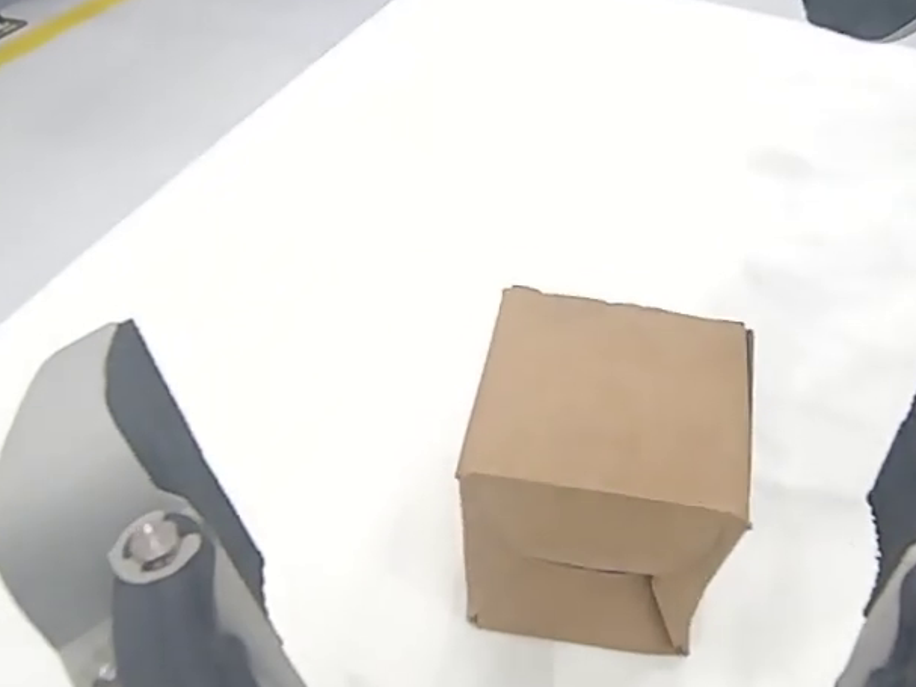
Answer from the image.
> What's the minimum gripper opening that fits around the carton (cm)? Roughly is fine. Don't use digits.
eight centimetres
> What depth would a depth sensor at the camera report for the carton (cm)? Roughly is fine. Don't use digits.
nineteen centimetres
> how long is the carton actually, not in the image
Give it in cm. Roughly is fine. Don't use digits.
eleven centimetres
